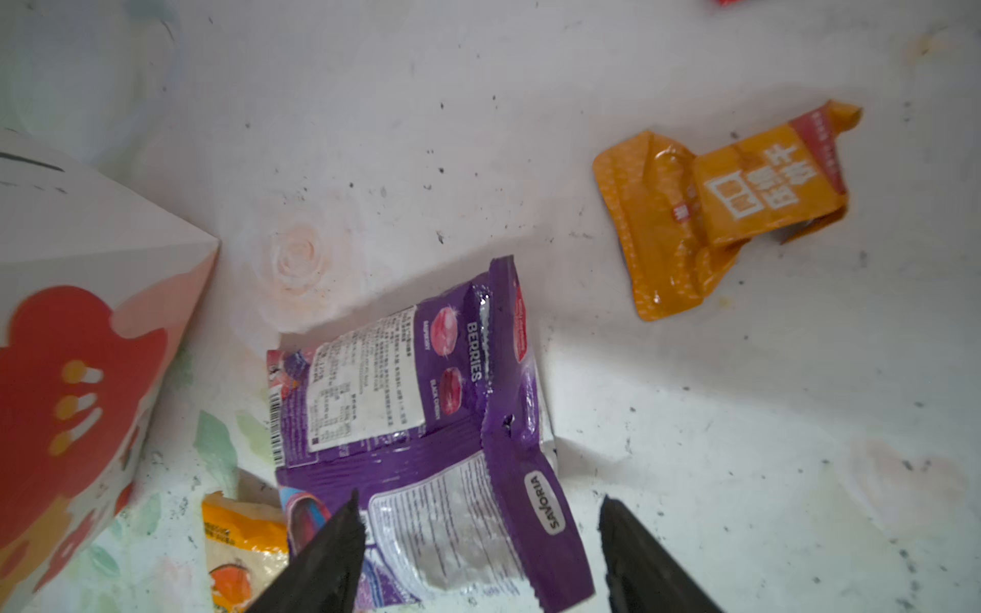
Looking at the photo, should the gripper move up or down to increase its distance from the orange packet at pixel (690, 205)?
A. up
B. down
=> B
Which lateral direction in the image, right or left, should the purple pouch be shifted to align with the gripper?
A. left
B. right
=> B
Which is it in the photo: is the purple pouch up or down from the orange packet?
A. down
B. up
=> A
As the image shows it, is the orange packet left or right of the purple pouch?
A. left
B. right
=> B
